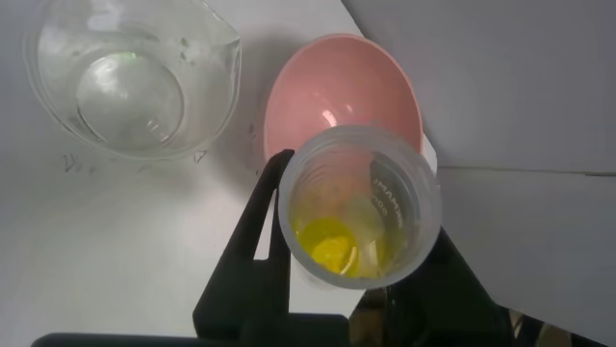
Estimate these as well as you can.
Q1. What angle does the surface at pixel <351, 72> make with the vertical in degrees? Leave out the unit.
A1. 31

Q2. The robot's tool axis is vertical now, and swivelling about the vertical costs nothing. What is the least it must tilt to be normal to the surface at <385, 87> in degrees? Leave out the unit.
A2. 62

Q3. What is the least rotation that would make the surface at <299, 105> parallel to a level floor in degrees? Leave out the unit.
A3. 18

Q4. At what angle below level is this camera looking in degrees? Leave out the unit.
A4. 57

